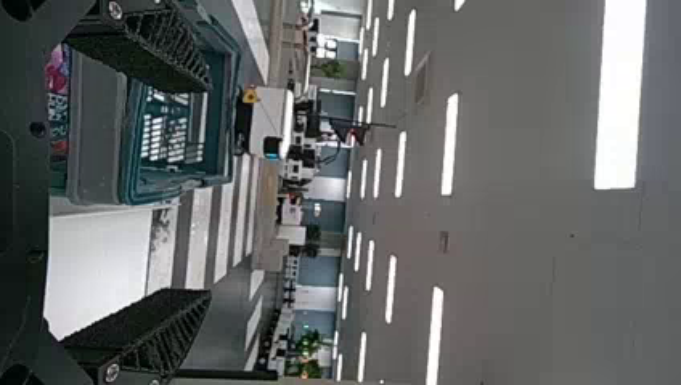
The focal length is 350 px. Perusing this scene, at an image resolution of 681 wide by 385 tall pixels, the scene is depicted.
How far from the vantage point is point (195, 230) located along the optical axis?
313.5cm

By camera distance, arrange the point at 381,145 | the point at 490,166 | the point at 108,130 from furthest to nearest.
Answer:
1. the point at 381,145
2. the point at 490,166
3. the point at 108,130

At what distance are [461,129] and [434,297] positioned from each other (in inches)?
83.27

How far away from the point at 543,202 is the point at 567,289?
0.63m

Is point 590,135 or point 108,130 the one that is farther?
point 590,135

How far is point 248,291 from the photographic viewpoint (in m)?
6.36

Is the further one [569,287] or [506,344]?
[506,344]

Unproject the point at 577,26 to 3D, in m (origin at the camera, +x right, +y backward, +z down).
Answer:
(1.601, -2.333, -1.116)

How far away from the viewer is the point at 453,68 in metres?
4.54

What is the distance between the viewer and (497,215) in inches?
123.36

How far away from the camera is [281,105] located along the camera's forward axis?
370.4 cm

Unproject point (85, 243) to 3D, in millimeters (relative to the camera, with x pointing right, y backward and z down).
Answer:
(-333, -452, 68)

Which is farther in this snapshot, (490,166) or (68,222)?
(490,166)

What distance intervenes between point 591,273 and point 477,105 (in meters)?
2.23

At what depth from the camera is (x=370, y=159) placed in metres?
9.92

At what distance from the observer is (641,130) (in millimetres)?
1778

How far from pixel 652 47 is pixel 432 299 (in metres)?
3.47

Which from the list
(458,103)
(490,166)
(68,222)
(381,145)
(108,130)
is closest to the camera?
(108,130)

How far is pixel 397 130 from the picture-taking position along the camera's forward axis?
23.638 ft

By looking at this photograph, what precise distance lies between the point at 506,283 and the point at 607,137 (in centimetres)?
141.2

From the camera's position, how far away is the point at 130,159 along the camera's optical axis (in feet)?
0.78

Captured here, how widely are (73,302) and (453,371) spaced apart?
13.099 ft

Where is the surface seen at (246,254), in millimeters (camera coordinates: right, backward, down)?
(-1588, -5880, 1073)
